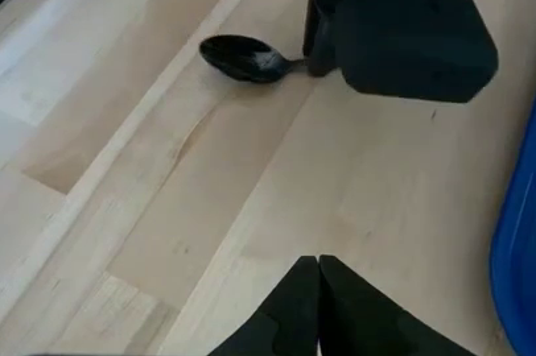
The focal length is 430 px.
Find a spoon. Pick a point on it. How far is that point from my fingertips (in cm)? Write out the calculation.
Where the fingertips would meet: at (315, 276), depth: about 11.0 cm
Spoon: at (250, 61), depth: about 26.4 cm
Forward = object depth - fingertip depth = 26.4 - 11.0 = 15.4 cm
Right of the fingertips: about -2.6 cm
Down from the fingertips: about -10.6 cm
Distance = sqrt(forward^2 + right^2 + down^2) = sqrt(15.4^2 + (-2.6)^2 + (-10.6)^2) = 18.9 cm
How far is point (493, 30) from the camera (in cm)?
29.0
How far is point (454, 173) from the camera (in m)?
0.244
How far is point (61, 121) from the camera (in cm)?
26.1
